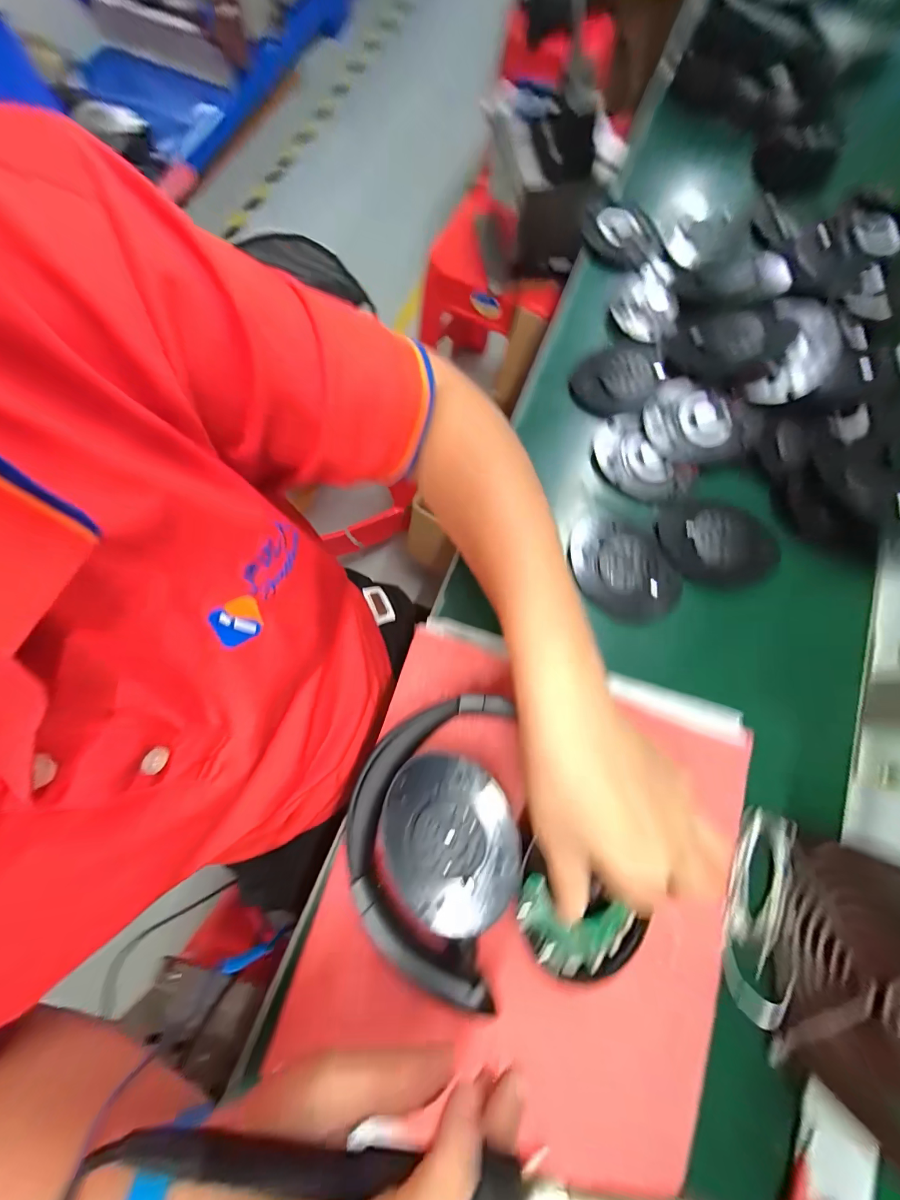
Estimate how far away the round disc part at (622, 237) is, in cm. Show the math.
Opposite edges: (583, 237), (659, 237)
Actual size ≈ 7.3 cm
Size in pixels = 659 - 583 = 76 px
Focal length ≈ 380 px
Distance from the camera = focal length · actual size / size in pixels = 380 · 7.3 / 76 = 36.5 cm
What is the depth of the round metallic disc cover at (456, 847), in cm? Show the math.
Opposite edges: (445, 752), (445, 943)
Actual size ≈ 10.7 cm
Size in pixels = 943 - 752 = 191 px
Distance from the camera = focal length · actual size / size in pixels = 380 · 10.7 / 191 = 21.3 cm
